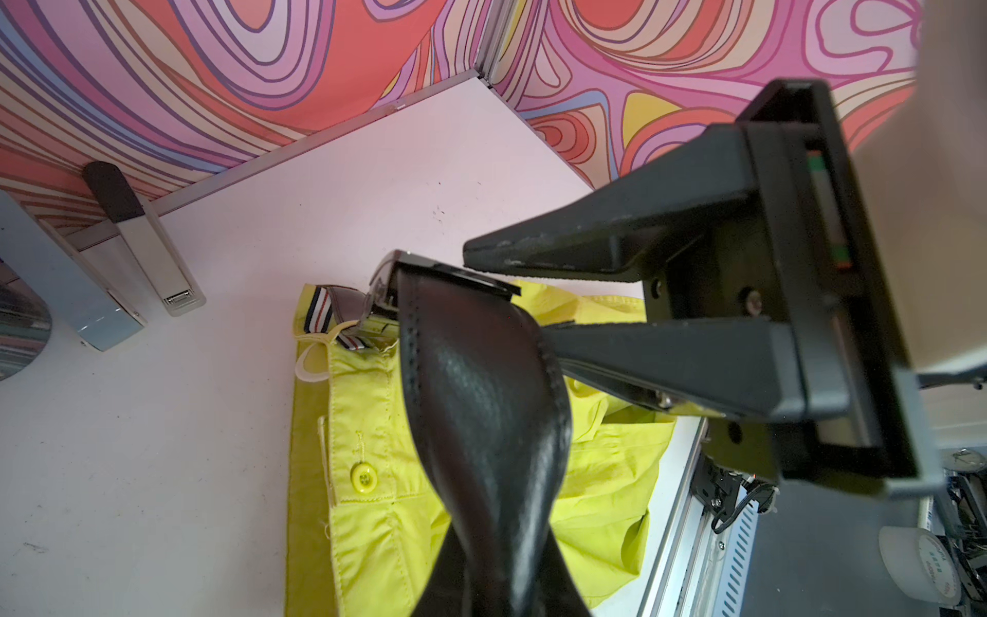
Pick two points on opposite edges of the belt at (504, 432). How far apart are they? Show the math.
Actual size: about 3.5 cm
Edge pixels: (413, 441), (572, 426)
Apparent size = sqrt((572 - 413)^2 + (441 - 426)^2) = 160 px
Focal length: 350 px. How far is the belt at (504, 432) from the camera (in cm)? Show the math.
Distance from the camera = focal length * actual size / apparent size = 350 * 3.5 / 160 = 7.7 cm
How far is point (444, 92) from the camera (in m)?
0.675
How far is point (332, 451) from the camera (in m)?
0.216
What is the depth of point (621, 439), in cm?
37.5
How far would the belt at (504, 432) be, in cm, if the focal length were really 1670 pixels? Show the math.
Distance from the camera = focal length * actual size / apparent size = 1670 * 3.5 / 160 = 36.5 cm
